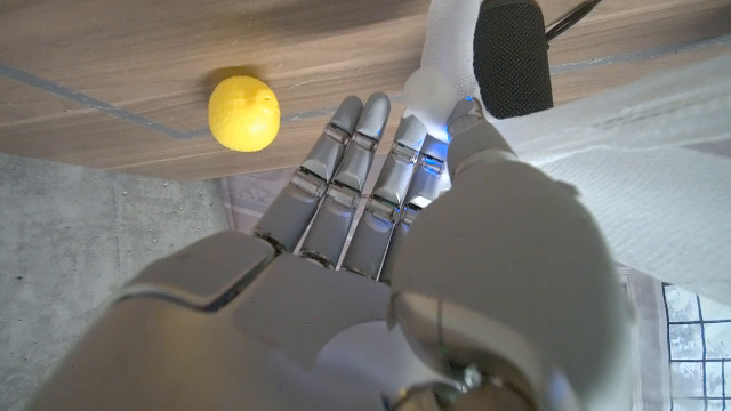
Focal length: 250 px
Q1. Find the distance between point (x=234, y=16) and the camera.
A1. 16.1 cm

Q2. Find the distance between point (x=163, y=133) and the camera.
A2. 31.8 cm

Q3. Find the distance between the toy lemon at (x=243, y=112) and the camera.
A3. 20.7 cm

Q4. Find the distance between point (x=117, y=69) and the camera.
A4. 19.5 cm

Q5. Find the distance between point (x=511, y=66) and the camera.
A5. 17.3 cm

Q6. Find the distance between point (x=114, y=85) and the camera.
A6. 21.4 cm

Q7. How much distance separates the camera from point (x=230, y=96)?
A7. 20.6 cm

